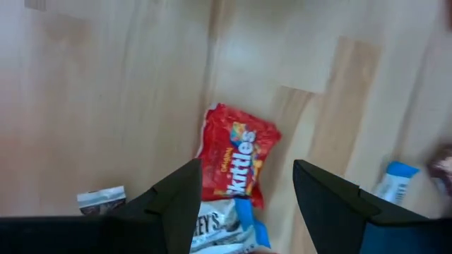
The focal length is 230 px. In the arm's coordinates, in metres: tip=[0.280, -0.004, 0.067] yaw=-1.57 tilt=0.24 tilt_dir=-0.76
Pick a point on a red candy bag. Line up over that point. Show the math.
Red candy bag: pixel (241, 137)
Going straight down, the gripper lands at: (227, 140)
Offset right in the picture ≈ 0.010 m
Offset up in the picture ≈ 0.002 m
Picture right, in the arm's axes = (cos(yaw), sin(yaw)) = (cos(-1.57), sin(-1.57)) = (0.001, -1.000)
Picture up, in the arm's axes = (-sin(yaw), cos(yaw)) = (1.000, 0.001)
Move = offset right · picture right + offset up · picture up = 0.010 · (0.001, -1.000) + 0.002 · (1.000, 0.001) = (0.002, -0.010) m
Goal = tip + move = (0.280, -0.004) + (0.002, -0.010) = (0.282, -0.014) m
Distance to move = √(0.002² + (-0.010)²) = 0.010 m
Lined up already (within 0.02 m)? 0.010 < 0.02, so yes
